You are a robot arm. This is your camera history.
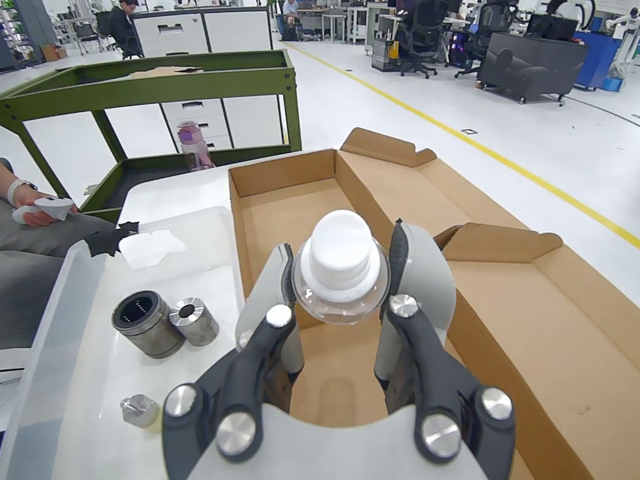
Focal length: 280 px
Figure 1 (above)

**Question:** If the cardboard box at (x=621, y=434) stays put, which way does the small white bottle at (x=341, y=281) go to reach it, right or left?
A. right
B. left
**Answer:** A.

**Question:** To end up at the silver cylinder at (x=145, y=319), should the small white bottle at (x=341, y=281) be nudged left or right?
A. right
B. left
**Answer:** B.

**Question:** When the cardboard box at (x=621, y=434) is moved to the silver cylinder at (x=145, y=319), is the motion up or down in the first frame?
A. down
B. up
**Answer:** B.

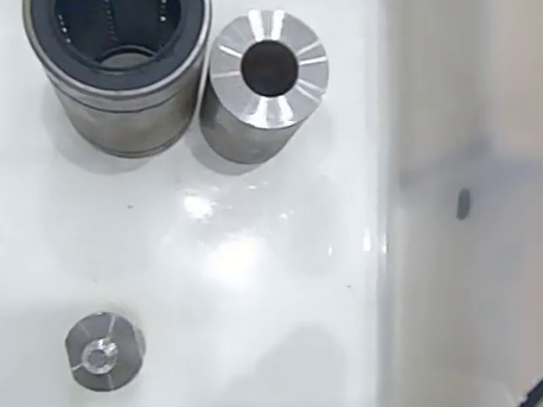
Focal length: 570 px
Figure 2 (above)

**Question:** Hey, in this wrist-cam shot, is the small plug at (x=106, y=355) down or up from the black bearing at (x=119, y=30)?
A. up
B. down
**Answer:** B.

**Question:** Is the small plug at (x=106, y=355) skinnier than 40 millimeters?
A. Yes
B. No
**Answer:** A.

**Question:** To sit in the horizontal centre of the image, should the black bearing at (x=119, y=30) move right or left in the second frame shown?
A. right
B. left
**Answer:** A.

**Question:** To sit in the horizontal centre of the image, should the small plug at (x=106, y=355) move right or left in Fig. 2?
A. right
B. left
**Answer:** A.

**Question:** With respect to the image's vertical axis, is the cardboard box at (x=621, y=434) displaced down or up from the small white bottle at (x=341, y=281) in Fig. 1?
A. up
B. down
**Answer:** B.

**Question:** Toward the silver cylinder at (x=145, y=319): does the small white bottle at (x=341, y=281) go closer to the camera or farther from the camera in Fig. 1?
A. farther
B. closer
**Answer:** A.

